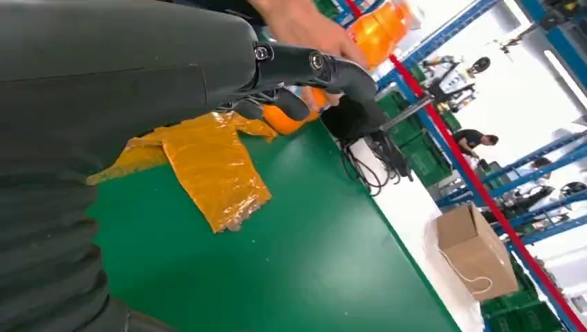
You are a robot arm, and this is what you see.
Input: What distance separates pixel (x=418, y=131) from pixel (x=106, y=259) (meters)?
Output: The distance is about 2.156 m.
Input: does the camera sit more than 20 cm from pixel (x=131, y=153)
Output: Yes.
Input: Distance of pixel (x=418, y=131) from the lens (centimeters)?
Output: Approximately 211.4 cm.
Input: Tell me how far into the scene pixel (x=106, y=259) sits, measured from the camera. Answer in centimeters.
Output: Looks like 24.1 cm.
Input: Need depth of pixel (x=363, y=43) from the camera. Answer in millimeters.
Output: Close to 431 mm.
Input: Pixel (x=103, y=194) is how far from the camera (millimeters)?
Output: Maybe 264 mm.
